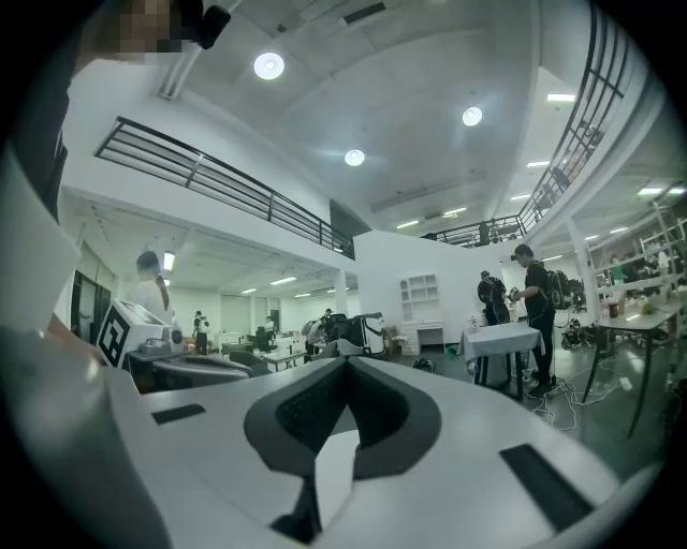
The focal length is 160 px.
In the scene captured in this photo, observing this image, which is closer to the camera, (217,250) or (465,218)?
(217,250)

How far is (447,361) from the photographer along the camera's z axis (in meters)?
3.23

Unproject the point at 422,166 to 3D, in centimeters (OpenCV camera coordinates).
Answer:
(345.2, -476.3, 603.0)

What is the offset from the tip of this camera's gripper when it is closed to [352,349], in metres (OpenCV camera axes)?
(0.151, 1.290, 2.630)

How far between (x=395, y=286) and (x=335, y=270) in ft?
6.96

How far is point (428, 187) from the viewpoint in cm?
720.7

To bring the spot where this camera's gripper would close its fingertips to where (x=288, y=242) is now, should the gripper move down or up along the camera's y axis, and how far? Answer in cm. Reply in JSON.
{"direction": "up", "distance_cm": 82.0}

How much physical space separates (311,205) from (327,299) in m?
5.19

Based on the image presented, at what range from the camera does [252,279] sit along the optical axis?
5.77 m

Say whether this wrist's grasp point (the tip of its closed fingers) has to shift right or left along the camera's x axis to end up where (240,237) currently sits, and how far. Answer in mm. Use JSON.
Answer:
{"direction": "left", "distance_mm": 2092}

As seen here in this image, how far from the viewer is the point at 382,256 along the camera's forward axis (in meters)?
5.73

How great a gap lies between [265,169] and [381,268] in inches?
191.10

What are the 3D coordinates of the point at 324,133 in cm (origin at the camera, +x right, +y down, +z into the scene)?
(-65.3, -463.6, 434.4)

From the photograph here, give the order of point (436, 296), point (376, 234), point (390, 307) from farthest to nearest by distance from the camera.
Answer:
point (376, 234), point (390, 307), point (436, 296)

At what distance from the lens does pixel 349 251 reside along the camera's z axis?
6589mm

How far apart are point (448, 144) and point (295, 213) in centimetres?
659.6

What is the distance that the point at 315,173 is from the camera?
5772 millimetres

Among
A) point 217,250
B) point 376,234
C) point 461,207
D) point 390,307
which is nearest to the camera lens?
point 217,250

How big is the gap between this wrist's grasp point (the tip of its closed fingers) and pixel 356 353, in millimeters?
2962

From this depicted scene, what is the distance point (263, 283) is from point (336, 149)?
5.94 m

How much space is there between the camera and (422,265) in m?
5.01

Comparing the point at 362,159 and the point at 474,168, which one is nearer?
the point at 362,159

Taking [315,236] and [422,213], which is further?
[422,213]

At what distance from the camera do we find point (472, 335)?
1747mm

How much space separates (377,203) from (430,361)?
7.62 m

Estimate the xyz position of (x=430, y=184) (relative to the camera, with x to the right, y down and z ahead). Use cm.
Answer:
(438.0, -451.7, 706.0)

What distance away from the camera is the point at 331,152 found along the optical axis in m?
5.06
